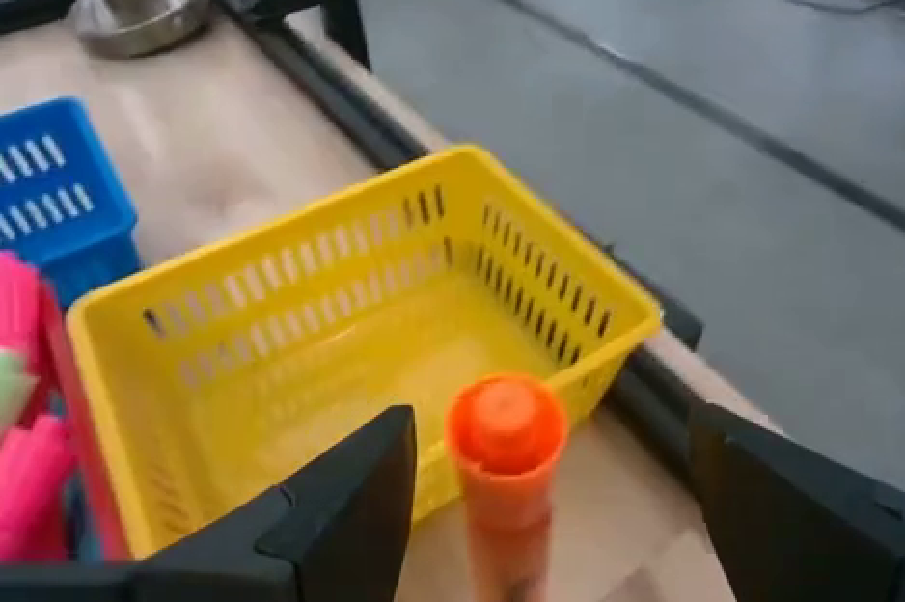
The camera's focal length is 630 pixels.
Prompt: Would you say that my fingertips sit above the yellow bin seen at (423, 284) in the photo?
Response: No.

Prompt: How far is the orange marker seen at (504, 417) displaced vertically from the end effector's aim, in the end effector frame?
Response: Jog 0.4 inches up.

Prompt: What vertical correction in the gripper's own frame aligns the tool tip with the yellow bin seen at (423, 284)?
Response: The TCP, moving up or down in the end effector's frame to center on the yellow bin seen at (423, 284), needs to go 1.0 inches down.

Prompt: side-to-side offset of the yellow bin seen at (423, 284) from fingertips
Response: Something like 1.6 inches left.

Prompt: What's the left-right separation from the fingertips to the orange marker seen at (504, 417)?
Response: Roughly 0.3 inches left for the orange marker seen at (504, 417).

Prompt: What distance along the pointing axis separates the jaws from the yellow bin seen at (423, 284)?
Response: About 6.2 inches, forward only.

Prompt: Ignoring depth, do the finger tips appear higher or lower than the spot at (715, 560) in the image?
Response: In the image, the finger tips appear higher than the spot at (715, 560).

